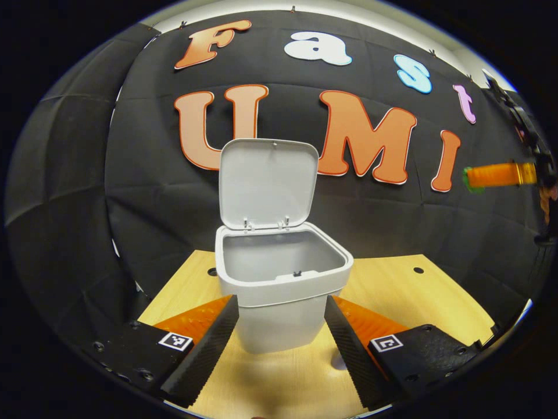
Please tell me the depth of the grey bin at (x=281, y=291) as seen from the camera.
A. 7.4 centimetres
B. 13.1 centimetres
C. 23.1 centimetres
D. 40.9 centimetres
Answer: C
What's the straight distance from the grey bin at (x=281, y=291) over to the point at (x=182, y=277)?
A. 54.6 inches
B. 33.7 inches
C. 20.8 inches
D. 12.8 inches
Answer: C
